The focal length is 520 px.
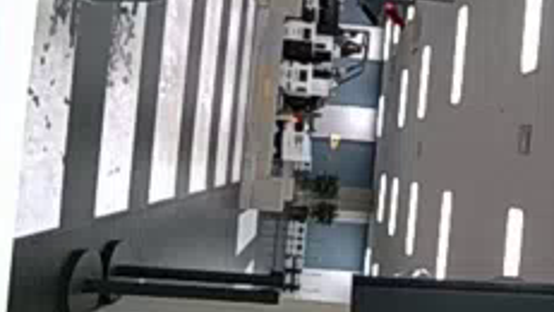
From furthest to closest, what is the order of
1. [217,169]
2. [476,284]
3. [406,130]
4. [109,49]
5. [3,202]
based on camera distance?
[406,130], [217,169], [109,49], [476,284], [3,202]

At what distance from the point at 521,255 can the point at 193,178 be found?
8.878 ft

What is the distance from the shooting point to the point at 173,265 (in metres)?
3.961

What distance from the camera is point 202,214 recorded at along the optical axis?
15.249 ft

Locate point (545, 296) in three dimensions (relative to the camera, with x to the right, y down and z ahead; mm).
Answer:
(876, 461, 1585)

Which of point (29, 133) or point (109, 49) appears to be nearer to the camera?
point (29, 133)

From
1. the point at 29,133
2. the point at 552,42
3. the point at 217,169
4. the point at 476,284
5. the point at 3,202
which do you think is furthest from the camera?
the point at 217,169

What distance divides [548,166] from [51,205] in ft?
10.643

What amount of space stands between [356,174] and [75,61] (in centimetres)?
955.0

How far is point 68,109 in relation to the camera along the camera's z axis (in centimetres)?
220.2

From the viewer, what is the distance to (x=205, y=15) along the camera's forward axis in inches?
163.11

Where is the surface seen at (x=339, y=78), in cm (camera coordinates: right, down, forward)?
(132.3, -162.7, 1075.5)

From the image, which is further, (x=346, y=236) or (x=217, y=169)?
(x=346, y=236)

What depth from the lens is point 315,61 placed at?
9.847 meters

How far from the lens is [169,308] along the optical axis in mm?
2662

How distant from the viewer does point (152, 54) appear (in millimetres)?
3090

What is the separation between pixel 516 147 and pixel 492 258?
3.579ft

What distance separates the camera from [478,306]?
1.585 metres

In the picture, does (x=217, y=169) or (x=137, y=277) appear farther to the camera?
(x=217, y=169)

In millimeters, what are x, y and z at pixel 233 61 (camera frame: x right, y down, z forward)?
(-413, -957, 5348)

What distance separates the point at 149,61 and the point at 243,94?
3157mm

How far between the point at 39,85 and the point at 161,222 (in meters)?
1.718

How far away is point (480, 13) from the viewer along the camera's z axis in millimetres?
5750
